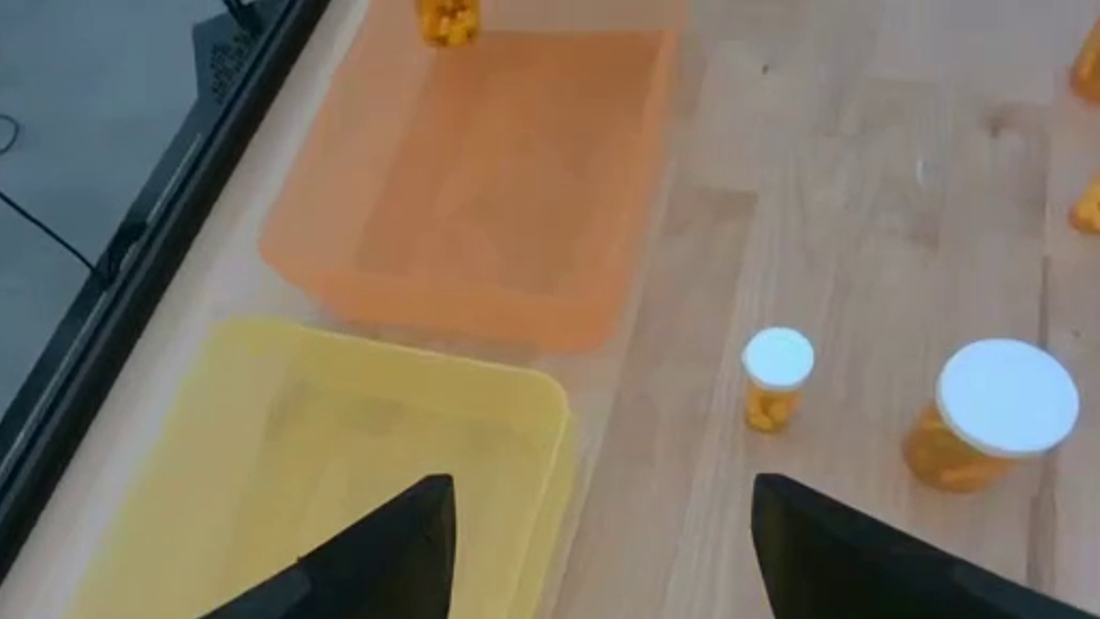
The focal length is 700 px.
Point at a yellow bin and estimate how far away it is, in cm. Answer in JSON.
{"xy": [317, 414], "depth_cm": 37.8}
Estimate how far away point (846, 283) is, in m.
0.351
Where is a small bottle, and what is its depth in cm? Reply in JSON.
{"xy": [998, 420], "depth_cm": 24.7}
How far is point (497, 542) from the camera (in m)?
0.331
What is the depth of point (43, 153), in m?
1.876
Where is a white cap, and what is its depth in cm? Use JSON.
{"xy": [780, 352], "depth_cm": 27.9}
